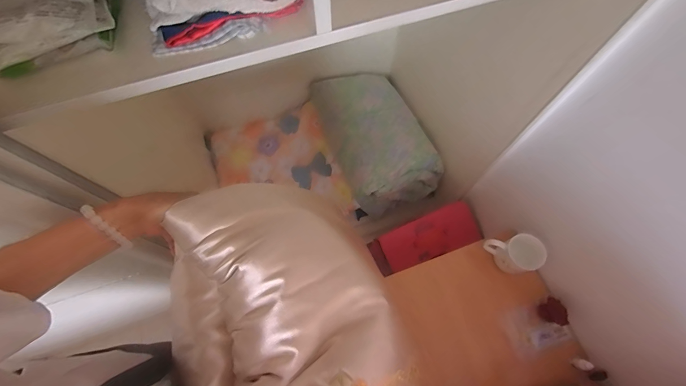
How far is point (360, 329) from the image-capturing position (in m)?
0.360

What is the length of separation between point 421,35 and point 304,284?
100.6cm

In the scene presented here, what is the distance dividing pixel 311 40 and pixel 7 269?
0.404 meters

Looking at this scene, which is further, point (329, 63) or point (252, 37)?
point (329, 63)

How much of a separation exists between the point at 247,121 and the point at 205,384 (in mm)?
1028

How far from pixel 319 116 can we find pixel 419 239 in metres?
0.578

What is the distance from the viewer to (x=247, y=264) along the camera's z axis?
0.354 meters

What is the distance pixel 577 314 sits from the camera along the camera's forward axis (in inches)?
29.95

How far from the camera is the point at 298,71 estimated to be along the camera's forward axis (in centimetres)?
114.9

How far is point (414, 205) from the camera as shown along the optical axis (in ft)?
3.893

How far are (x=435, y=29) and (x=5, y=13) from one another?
3.337 feet

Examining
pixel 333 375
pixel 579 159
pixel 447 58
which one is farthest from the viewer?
pixel 447 58

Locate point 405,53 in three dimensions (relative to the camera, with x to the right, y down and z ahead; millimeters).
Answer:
(224, -500, 1136)

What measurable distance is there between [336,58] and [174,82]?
33.53 inches

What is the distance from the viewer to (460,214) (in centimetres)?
97.5

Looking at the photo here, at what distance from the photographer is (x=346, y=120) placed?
1.083m

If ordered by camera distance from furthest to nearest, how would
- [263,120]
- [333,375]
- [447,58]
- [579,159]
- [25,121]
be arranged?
[263,120] > [447,58] > [579,159] > [25,121] > [333,375]

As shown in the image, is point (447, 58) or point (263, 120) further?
point (263, 120)

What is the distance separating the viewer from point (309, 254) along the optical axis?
36.5 centimetres

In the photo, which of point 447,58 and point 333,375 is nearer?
point 333,375

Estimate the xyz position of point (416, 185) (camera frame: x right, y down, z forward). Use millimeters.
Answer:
(244, -24, 1056)

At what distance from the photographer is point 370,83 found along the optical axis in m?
1.166

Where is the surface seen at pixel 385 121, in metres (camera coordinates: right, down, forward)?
(0.141, -0.240, 1.063)
